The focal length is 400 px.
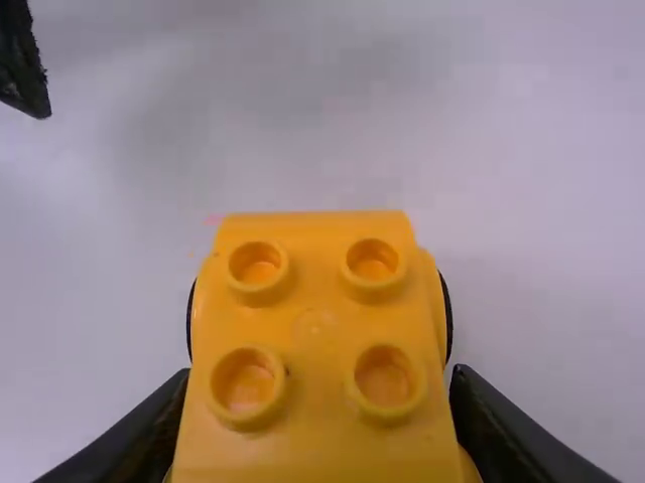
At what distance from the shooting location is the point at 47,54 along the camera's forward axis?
0.869 feet

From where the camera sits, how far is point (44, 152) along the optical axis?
20.2 centimetres

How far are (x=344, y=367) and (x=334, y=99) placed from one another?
0.15 meters

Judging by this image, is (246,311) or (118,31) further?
(118,31)

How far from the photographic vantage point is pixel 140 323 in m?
0.13

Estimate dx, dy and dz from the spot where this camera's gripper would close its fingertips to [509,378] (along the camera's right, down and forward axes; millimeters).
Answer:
(49, 0, 9)

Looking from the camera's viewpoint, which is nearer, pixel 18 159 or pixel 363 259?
pixel 363 259

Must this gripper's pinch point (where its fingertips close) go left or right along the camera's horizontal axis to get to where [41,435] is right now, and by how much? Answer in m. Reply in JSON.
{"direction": "left", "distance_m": 0.086}

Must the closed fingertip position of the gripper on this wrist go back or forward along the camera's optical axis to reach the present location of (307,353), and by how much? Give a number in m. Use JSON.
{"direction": "back", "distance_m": 0.029}

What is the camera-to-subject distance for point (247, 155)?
17.2cm

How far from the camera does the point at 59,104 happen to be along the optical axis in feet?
0.74

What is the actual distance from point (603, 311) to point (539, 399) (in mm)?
32

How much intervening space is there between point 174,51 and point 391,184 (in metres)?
0.17

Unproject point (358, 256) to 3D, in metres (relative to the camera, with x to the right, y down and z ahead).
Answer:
(0.007, 0.002, 0.075)

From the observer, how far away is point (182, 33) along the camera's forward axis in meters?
0.25

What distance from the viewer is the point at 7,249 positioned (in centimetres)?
16.7

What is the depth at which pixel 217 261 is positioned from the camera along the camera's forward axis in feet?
0.24

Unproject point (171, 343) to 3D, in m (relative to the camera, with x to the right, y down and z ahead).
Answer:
(-0.049, 0.032, 0.128)

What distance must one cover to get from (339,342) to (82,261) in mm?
133

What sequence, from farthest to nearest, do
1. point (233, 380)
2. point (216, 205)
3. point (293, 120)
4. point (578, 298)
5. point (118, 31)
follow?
point (118, 31), point (293, 120), point (216, 205), point (578, 298), point (233, 380)

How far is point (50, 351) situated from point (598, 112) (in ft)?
0.71

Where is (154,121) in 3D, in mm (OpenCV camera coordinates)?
(-85, -63, 199)

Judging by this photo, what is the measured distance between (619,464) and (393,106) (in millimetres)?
143

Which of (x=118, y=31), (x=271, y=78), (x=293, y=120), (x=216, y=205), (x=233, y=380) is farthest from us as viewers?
(x=118, y=31)

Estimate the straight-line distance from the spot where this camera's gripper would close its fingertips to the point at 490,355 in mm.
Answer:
47

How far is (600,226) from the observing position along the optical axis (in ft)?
0.40

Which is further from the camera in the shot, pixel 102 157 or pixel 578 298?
pixel 102 157
